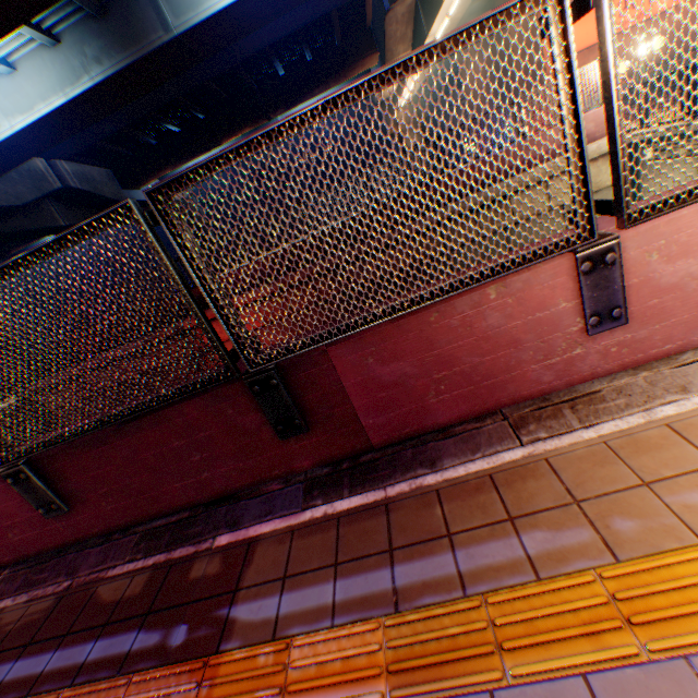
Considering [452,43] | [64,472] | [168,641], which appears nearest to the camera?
[452,43]

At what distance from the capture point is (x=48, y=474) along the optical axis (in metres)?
2.97

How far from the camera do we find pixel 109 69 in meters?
10.8

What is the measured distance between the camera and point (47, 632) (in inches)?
99.8

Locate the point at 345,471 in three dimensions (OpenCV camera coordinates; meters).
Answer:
(-0.03, 0.95, 2.69)

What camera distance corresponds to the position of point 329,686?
1568 millimetres

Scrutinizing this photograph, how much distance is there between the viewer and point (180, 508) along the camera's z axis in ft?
10.2

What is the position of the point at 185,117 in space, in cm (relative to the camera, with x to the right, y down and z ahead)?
(-957, -1360, 2048)

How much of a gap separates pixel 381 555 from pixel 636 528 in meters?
1.27

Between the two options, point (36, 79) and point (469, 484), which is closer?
point (469, 484)

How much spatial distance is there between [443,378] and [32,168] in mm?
22880

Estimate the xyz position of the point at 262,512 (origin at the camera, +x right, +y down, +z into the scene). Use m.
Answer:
(-0.67, 1.26, 2.70)

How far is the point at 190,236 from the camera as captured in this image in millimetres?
2135

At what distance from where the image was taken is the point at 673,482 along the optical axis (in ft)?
5.71

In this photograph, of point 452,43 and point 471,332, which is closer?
point 452,43

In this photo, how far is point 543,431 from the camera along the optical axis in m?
2.30

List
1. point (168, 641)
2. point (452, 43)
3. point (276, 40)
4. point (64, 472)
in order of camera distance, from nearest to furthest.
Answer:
point (452, 43) → point (168, 641) → point (64, 472) → point (276, 40)

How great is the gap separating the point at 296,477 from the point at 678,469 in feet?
7.93

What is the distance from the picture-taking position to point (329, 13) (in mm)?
16266

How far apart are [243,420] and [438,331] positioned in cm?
161

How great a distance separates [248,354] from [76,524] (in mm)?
2589

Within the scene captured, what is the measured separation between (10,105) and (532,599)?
696 inches

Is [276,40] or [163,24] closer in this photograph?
[163,24]
